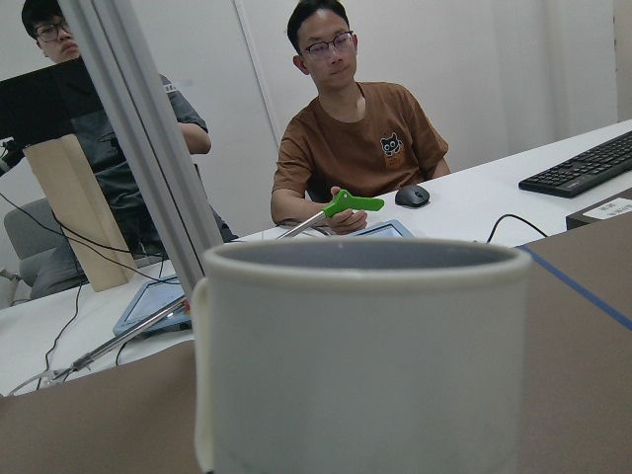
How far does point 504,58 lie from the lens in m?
2.409

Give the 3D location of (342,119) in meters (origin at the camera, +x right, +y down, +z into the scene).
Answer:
(0.077, -0.357, 1.408)

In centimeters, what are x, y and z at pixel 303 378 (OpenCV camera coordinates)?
(-0.3, 2.7, 8.7)

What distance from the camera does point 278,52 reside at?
2.267 metres

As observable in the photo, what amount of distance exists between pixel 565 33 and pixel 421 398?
2.367m

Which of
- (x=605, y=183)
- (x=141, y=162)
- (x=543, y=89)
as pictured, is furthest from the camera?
(x=543, y=89)

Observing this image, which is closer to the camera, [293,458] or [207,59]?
[293,458]

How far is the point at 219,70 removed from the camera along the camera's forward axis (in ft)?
7.361

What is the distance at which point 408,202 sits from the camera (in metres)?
1.143

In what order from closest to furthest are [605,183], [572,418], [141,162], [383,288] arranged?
[383,288], [572,418], [141,162], [605,183]

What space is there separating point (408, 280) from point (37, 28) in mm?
1670

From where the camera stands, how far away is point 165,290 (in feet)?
3.283

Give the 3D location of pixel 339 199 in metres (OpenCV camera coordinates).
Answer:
(0.049, -0.080, 1.024)

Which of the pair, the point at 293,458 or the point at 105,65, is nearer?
the point at 293,458

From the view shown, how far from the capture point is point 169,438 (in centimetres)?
45.1

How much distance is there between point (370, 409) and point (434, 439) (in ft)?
0.058

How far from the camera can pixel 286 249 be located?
249mm

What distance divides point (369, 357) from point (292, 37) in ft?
4.586

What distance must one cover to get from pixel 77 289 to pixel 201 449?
1.324m

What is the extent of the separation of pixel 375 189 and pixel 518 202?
0.525 meters

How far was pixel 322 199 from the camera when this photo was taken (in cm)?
148.9

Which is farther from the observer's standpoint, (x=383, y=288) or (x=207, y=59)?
(x=207, y=59)

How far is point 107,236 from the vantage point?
1.158 m
